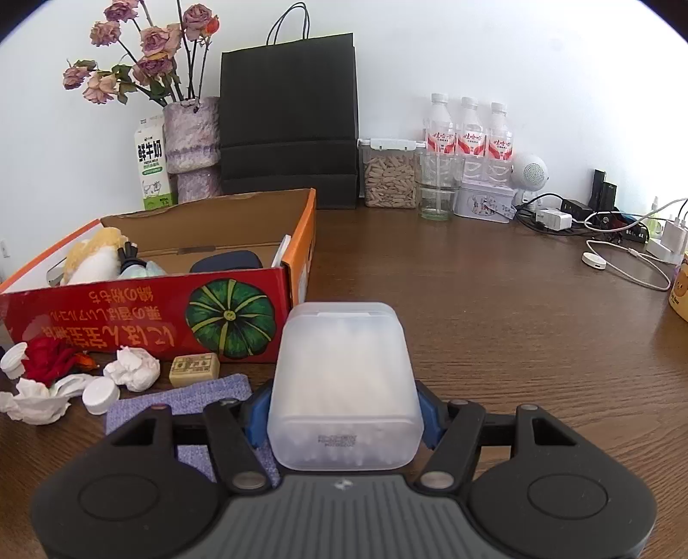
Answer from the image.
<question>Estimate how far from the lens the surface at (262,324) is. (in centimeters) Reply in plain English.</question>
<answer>It's about 19.0 centimeters away.</answer>
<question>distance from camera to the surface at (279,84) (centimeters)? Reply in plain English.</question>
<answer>44.9 centimeters, roughly.</answer>
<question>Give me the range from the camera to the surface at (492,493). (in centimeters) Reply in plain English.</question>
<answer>I'd estimate 4.8 centimeters.</answer>
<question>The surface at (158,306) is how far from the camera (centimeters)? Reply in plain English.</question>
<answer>About 17.9 centimeters from the camera.</answer>
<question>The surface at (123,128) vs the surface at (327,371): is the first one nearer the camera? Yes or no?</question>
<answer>no</answer>
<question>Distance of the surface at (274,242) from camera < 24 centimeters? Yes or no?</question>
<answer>no</answer>
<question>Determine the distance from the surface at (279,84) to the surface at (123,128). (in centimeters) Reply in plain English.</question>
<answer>Estimated: 48.3 centimeters.</answer>
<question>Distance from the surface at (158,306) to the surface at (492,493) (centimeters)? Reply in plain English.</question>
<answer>Just about 19.9 centimeters.</answer>
